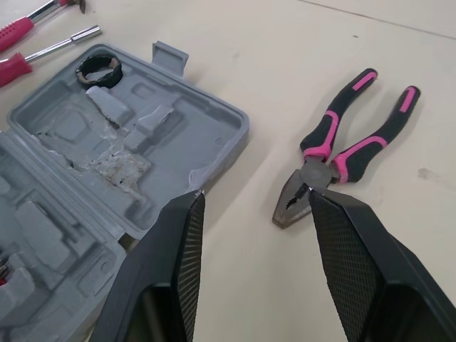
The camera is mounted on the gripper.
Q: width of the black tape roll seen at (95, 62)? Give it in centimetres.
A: 4.8
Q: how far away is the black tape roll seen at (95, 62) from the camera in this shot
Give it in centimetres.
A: 28.8
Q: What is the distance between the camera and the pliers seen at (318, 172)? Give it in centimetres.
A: 19.8
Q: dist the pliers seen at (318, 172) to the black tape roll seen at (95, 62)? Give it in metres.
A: 0.248
